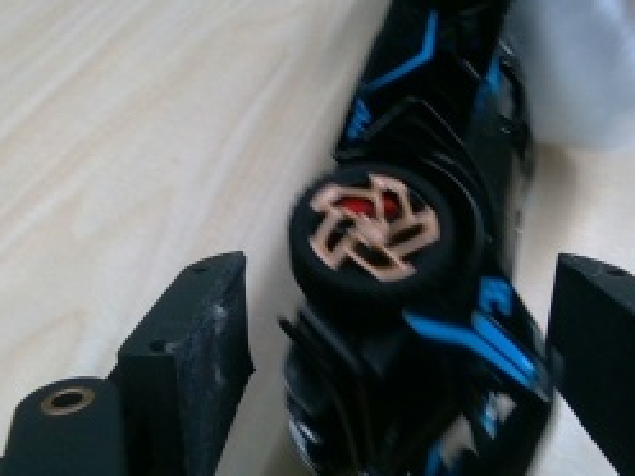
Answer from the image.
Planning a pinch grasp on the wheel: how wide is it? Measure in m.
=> 0.024 m
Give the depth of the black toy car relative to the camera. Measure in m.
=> 0.079 m
